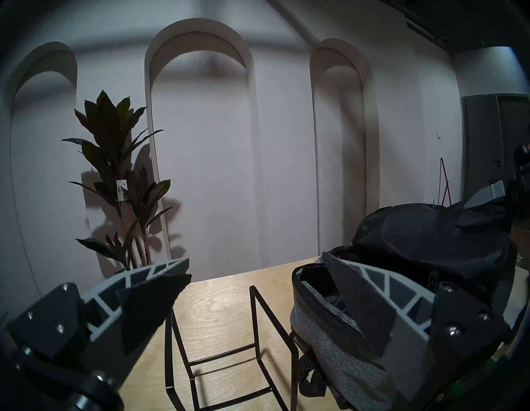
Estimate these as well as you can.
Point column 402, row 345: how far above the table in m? 0.234
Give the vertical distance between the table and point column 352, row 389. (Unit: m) 0.042
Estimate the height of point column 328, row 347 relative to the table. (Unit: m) 0.076
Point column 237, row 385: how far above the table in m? 0.000
